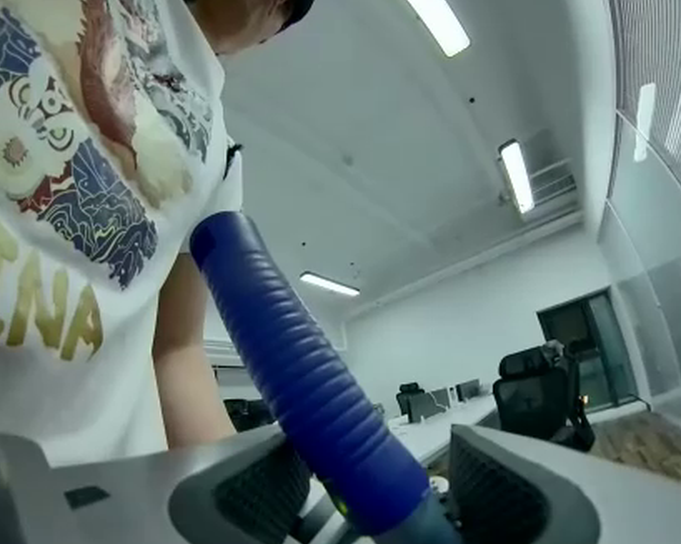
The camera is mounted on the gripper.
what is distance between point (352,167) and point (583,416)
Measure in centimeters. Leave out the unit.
360
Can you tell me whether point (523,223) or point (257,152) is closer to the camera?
point (257,152)
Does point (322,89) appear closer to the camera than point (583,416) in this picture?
No
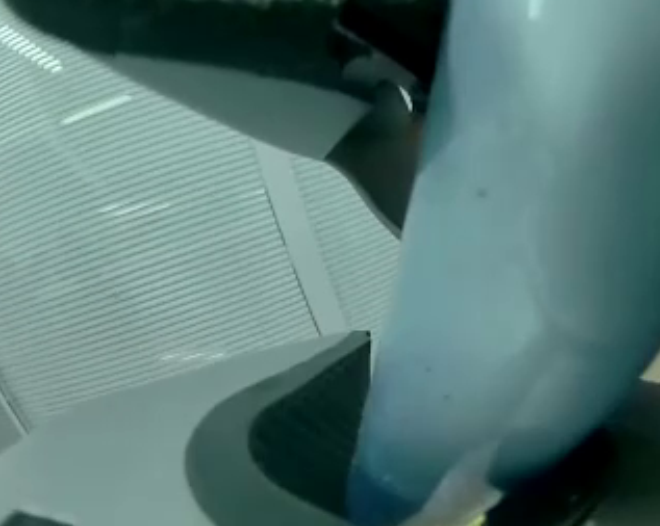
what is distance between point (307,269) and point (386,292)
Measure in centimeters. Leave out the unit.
28
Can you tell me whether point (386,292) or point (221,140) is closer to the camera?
point (221,140)
